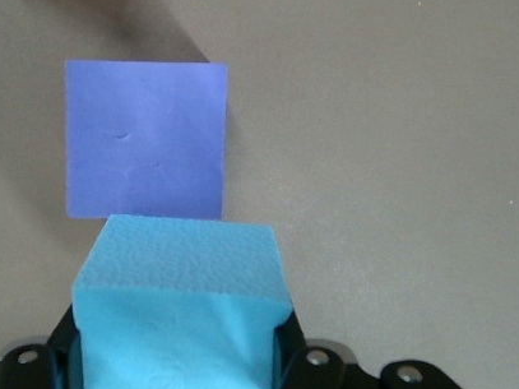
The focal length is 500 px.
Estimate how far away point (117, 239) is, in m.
0.153
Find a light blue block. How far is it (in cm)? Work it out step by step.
Position in the image: (182, 299)
Opposite edges: (80, 329), (274, 333)
Span in the image = sqrt((274 - 80)^2 + (333 - 329)^2) = 194 px
Actual span ≈ 5.1 cm
Depth = focal length * actual span / span in the image = 500 * 5.1 / 194 = 13.1 cm
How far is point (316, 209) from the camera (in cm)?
26.1
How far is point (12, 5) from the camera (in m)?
0.229
